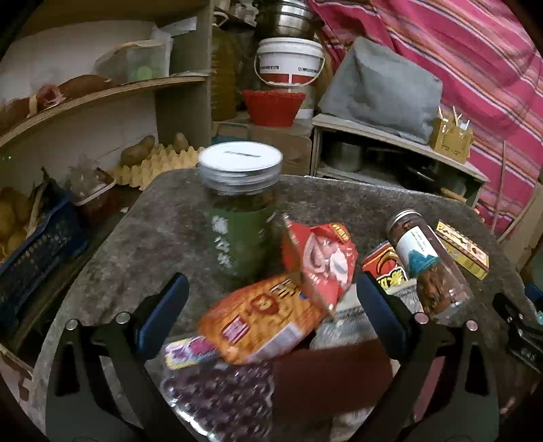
Operator: Suppose the image is a map with north at the bottom. Is the green jar north of the red snack packet near (x=319, y=255)?
Robot: No.
Operator: Plotting raw top-origin pixel (x, y) centers on a standard y-up chart, which point sits nearer the chart's bottom, the green jar or the red snack packet near (x=319, y=255)?
Robot: The green jar.
